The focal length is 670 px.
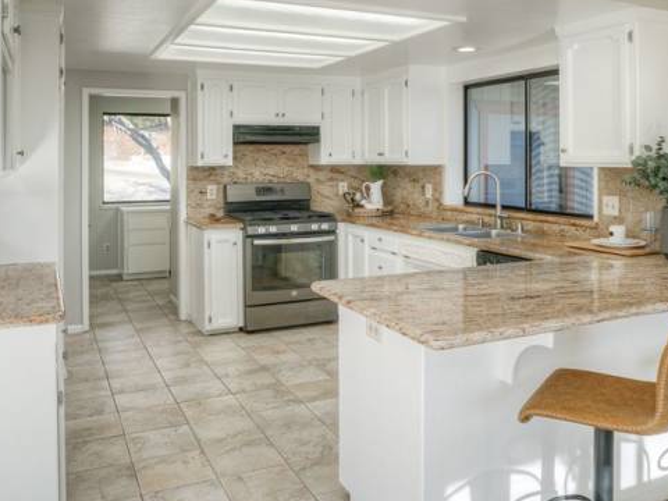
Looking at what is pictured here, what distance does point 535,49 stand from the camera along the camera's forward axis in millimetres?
4429

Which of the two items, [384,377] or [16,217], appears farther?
[16,217]

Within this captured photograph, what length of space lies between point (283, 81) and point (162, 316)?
2.39 m

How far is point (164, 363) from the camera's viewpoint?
4.70 meters

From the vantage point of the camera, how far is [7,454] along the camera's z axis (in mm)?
2136

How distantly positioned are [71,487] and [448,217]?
3.51 meters

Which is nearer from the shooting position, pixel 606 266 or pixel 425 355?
pixel 425 355

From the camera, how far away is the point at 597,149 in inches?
135

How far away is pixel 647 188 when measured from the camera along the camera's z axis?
3.19 metres

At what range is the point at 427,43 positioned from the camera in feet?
14.0

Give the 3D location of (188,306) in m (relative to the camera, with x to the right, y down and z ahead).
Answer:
(-1.28, 0.49, 5.96)

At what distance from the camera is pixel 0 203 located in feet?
11.1

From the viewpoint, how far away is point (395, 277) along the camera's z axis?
2.71 meters

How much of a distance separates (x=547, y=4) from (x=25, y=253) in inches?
113

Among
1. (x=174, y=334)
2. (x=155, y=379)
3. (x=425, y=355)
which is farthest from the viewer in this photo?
(x=174, y=334)

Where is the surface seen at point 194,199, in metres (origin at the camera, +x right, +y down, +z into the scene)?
(-1.23, -0.45, 5.94)

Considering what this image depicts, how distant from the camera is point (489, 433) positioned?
87.7 inches

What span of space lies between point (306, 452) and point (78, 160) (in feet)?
11.5

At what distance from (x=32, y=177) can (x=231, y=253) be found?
2.19 metres

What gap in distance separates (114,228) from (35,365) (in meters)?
6.32

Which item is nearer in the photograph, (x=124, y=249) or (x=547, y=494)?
(x=547, y=494)

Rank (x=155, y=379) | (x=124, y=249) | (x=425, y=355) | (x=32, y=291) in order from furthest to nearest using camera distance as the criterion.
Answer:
(x=124, y=249) → (x=155, y=379) → (x=32, y=291) → (x=425, y=355)

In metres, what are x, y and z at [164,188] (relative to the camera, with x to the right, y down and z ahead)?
(-2.11, -0.78, 8.42)
